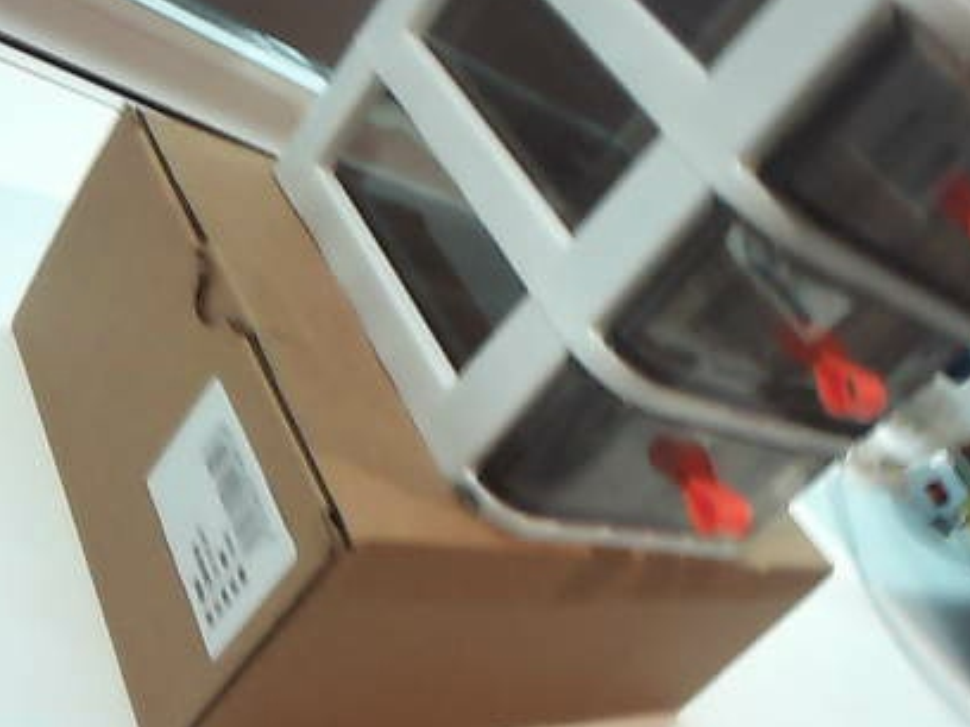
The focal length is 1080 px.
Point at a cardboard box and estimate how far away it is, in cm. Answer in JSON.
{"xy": [407, 623], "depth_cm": 27.4}
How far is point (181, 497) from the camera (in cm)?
27.3
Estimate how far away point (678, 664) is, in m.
0.40
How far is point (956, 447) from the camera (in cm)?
87.9
